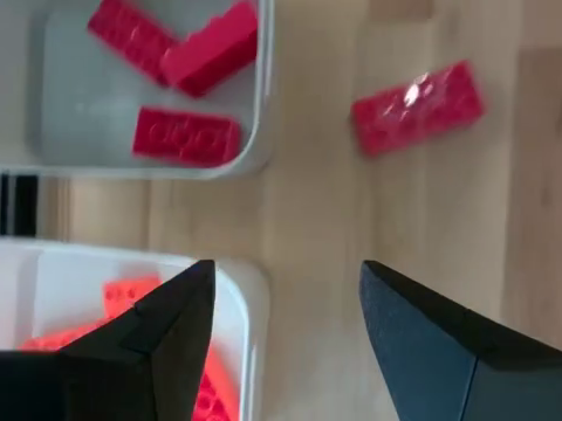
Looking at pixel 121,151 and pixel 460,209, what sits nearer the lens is pixel 460,209.
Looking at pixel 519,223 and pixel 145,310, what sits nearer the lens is pixel 145,310.
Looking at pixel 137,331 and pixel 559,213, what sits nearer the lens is pixel 137,331.
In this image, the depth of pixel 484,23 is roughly 21.9 cm.
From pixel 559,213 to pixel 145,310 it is 22.7 cm.
